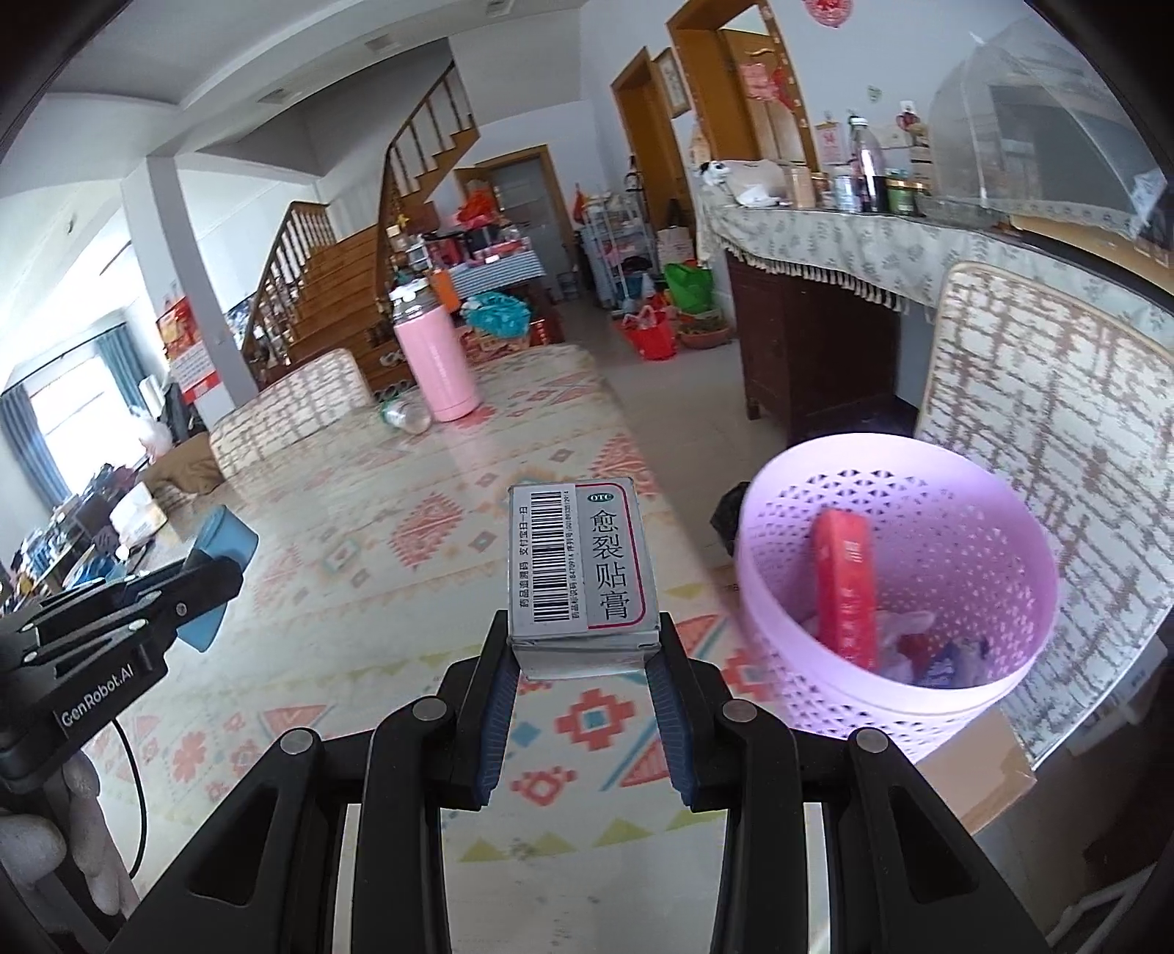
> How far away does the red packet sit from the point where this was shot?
0.270 m
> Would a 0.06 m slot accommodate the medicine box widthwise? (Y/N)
Y
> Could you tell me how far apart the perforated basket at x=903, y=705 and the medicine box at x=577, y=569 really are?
0.158 m
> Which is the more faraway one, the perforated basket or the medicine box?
The perforated basket
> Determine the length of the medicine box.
0.051 m
